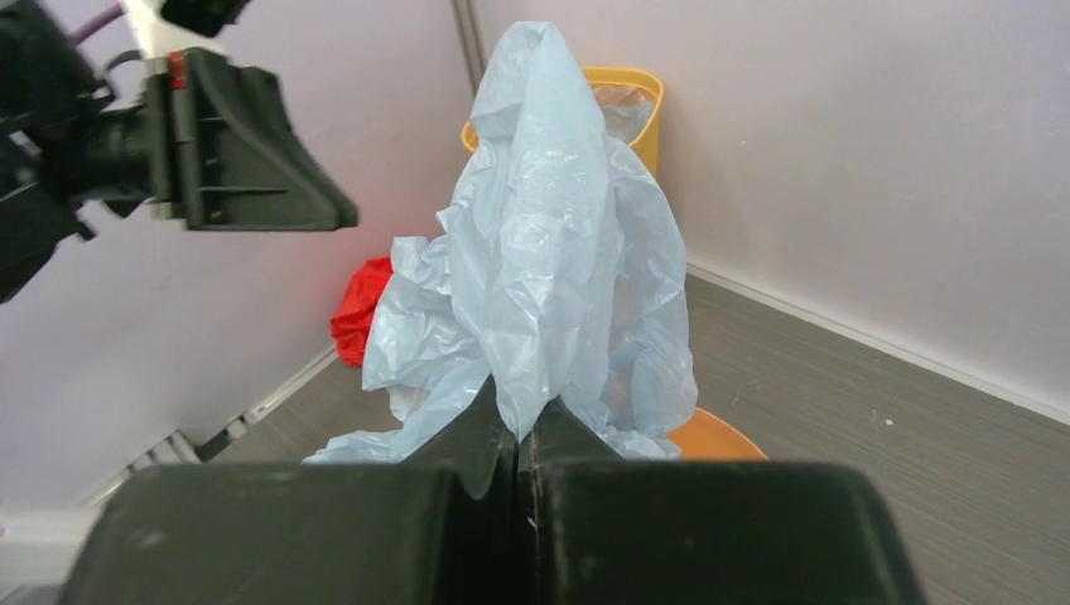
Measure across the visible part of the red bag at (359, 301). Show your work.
Physical size: about 18.2 cm
Edge pixels: (340, 358), (374, 259)
Size in pixels = sqrt((374 - 340)^2 + (358 - 259)^2) = 105 px
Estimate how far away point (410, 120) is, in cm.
91.4
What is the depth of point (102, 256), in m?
0.66
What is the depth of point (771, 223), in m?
0.77
